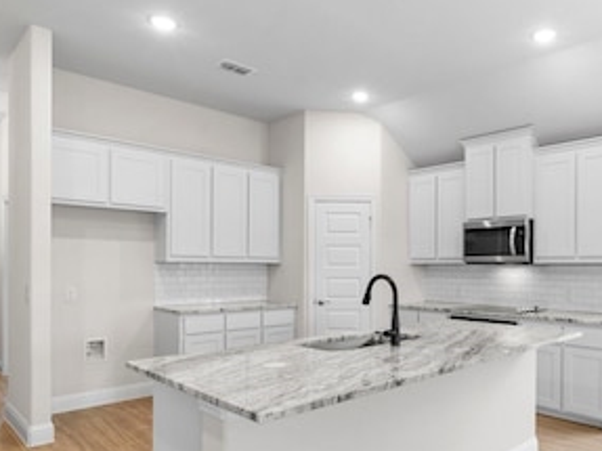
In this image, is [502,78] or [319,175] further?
[319,175]

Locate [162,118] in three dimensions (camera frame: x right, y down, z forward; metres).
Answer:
(-1.26, -1.04, 5.64)

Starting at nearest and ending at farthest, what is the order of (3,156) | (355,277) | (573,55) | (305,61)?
(573,55) < (305,61) < (355,277) < (3,156)

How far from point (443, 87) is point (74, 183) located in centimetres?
331

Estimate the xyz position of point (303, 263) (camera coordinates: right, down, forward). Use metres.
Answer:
(0.10, 0.43, 5.54)

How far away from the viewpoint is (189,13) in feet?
12.4

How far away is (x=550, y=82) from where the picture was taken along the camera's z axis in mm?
4006

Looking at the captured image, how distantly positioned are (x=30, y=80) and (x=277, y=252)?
8.74 ft

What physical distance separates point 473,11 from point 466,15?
0.23 ft

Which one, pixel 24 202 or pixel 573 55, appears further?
pixel 24 202

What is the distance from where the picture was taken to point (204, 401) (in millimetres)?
1739

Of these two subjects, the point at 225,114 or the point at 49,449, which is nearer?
the point at 49,449

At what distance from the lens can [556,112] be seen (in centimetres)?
423

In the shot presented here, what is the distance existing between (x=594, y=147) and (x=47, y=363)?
15.6 ft

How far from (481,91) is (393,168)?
152 cm

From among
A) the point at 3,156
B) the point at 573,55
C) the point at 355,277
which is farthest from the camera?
the point at 3,156

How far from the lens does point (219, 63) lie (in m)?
4.61

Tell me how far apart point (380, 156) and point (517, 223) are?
1.79 meters

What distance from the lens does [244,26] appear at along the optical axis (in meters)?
3.89

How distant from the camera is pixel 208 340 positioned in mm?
5087

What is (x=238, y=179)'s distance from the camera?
5680 mm

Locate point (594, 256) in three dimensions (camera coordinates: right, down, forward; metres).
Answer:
(2.59, 0.26, 3.92)

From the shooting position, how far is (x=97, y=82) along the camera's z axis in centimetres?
534
